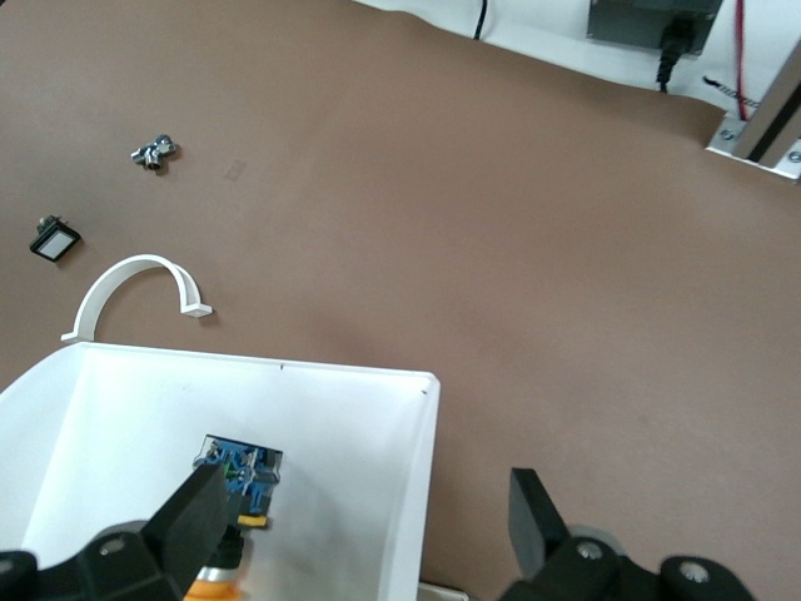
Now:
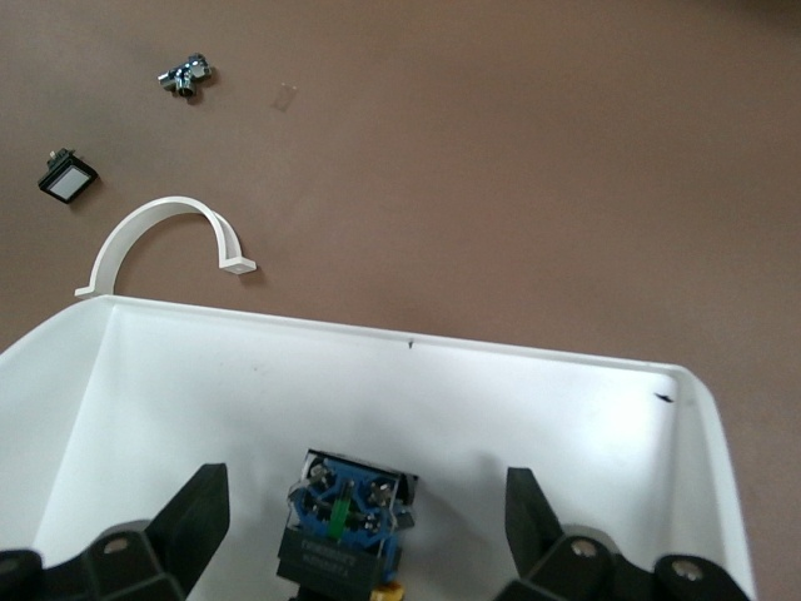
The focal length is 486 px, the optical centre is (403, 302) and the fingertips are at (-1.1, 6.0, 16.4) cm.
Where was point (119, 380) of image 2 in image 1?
[93, 407]
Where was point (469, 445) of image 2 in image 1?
[314, 431]
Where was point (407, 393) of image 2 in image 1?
[278, 399]
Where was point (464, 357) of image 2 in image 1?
[313, 374]
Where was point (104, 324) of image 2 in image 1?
[81, 365]
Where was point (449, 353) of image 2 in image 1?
[305, 372]
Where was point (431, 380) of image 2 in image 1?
[293, 389]
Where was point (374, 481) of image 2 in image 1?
[244, 451]
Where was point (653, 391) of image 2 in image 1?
[421, 388]
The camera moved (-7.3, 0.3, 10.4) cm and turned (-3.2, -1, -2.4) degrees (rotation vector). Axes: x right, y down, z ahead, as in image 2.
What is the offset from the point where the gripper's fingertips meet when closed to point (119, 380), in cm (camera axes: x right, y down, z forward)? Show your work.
Match in image 1: (93, 407)
Lens distortion: small, but the point shifts too little to triangulate reliably
Depth ~ 23.3 cm
Right of the camera ~ -13.8 cm
Down from the camera ~ 3.8 cm
Offset = (right, down, depth) - fingertips = (-13.8, 3.8, 23.3) - (-1.1, 6.0, 16.4) = (-12.7, -2.2, 6.9) cm
Between the fingers? no
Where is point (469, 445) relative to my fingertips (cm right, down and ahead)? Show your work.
Match in image 1: (314, 431)
Lens distortion: small
Corrected for the turn = (314, 431) rotated by (3.2, 1, 2.4) degrees = (319, 398)
Parallax in x = 319 - 469 = -150 px
Pixels from centre = 319 - 403 = -84 px
Depth = (focal length * move right - pixels from centre * move ahead) / parallax = (486 * (-7.3) - (-84) * 10.4) / (-150) = (-3547.8 - (-873.6)) / (-150) = -2674.2 / (-150) = 17.8 cm
Right of the camera = (x - centre x) * depth / focal length = (469 - 403) * 17.8 / 486 = 2.4 cm
Down from the camera = (y - centre y) * depth / focal length = (445 - 302) * 17.8 / 486 = 5.2 cm
Offset = (right, down, depth) - fingertips = (2.4, 5.2, 17.8) - (-1.1, 6.0, 16.4) = (3.5, -0.8, 1.4) cm
Between the fingers? no
